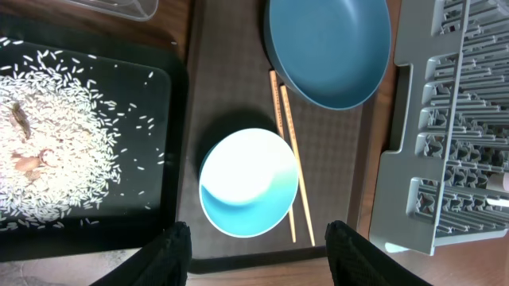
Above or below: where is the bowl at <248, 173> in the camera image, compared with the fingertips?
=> Above.
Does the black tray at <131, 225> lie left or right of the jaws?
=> Left.
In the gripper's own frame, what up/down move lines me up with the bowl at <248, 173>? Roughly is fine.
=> 0.11 meters down.
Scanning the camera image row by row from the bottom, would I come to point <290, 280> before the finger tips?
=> Yes.
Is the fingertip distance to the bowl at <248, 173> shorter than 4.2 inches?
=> No.
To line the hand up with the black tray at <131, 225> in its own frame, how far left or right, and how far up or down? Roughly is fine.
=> 0.13 meters left, 0.12 meters down.
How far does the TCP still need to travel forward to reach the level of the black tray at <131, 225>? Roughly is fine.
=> Roughly 0.13 meters.
